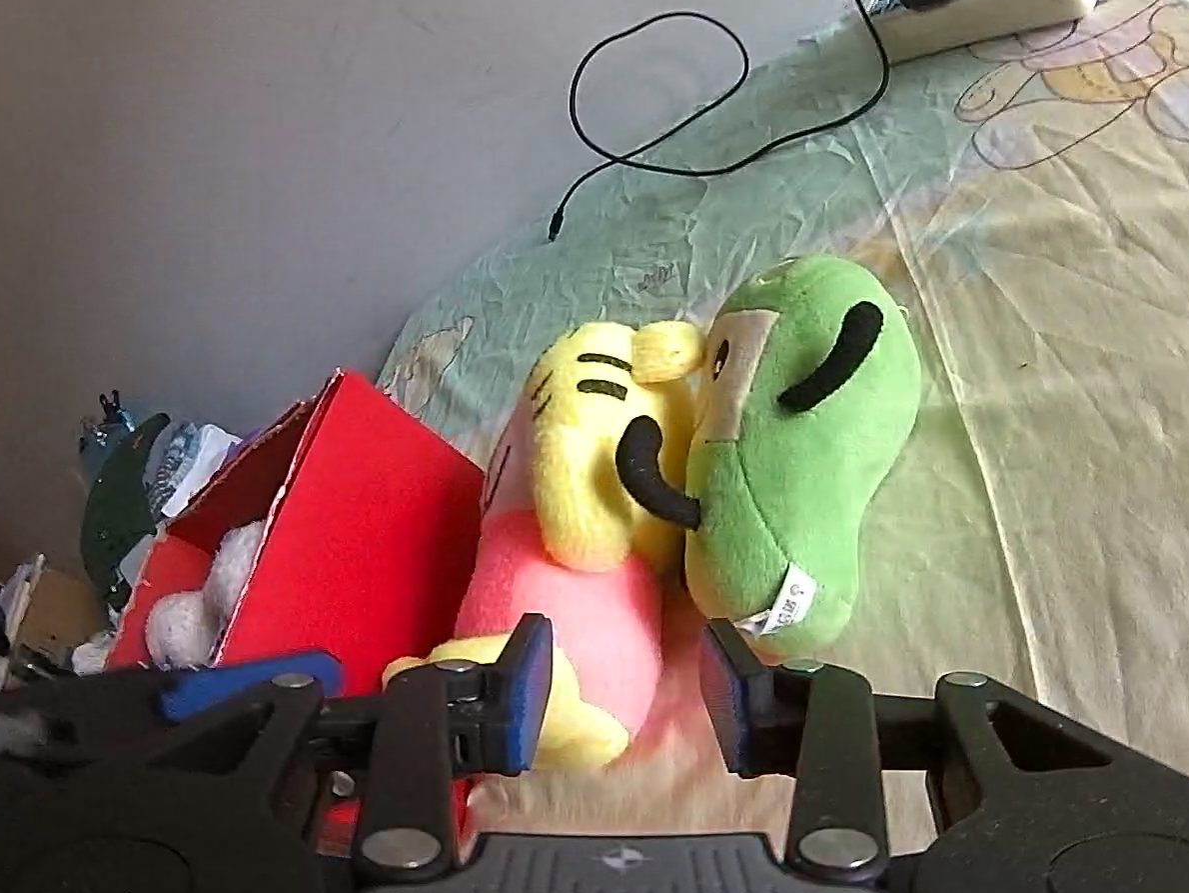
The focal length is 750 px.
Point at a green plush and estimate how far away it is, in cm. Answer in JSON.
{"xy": [813, 371], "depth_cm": 20.7}
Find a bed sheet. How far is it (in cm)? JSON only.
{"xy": [1152, 506], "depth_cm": 17.4}
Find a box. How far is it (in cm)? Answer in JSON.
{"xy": [369, 506], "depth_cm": 31.3}
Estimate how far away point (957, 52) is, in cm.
37.2
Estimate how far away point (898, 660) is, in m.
0.208
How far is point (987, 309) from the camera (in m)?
0.259
